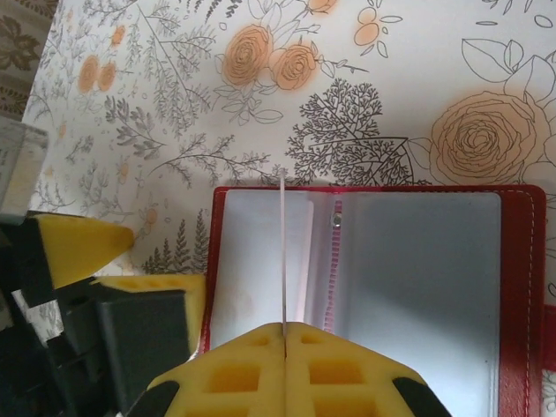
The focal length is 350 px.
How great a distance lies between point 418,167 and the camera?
0.481 feet

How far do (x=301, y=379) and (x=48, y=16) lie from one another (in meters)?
0.60

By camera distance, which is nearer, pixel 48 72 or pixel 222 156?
pixel 222 156

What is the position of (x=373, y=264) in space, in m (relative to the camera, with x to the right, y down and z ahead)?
(0.042, 0.025, 0.152)

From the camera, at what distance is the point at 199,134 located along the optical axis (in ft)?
0.76

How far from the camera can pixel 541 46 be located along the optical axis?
126 mm

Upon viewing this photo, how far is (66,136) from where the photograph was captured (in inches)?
13.97

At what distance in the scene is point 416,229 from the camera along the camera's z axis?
144 mm

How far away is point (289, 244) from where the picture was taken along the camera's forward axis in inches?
6.72

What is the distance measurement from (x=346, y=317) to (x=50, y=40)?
47.8 cm

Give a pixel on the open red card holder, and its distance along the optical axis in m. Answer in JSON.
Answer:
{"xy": [518, 288], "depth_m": 0.121}

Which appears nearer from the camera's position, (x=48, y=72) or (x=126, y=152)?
(x=126, y=152)

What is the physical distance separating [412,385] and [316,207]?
0.12 metres

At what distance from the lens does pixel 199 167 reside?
22.9 centimetres

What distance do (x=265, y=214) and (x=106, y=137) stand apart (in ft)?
0.67

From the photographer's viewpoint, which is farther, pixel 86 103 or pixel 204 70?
pixel 86 103

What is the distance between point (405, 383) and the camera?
61 millimetres

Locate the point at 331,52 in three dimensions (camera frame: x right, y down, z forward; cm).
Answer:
(2.8, -8.2, 18.0)

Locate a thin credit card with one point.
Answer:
(283,253)
